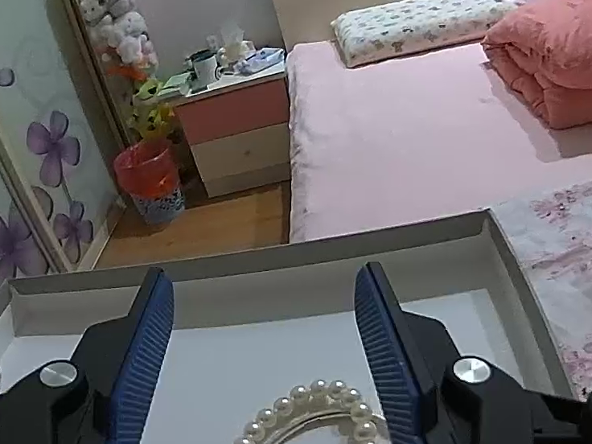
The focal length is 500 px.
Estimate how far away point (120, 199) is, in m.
2.18
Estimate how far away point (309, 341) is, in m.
0.24
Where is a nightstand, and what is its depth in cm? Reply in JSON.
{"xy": [232, 121], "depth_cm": 189.9}
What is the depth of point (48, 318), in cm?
30.7
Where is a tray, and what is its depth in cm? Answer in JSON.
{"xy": [263, 321], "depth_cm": 26.7}
